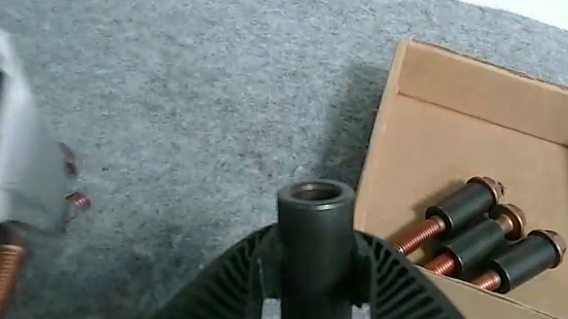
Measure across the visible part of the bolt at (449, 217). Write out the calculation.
Actual size ≈ 1.5 cm
Edges: (440, 203), (457, 228)
Size in the image = √((457 - 440)² + (228 - 203)²) = 30 px
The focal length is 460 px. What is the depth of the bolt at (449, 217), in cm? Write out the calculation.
Depth = focal length · actual size / size in the image = 460 · 1.5 / 30 = 23.0 cm
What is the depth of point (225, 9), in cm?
33.7
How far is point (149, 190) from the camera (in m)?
0.222
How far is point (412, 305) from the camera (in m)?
0.095
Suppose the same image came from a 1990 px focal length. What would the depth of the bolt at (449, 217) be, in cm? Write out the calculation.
Depth = focal length · actual size / size in the image = 1990 · 1.5 / 30 = 99.5 cm
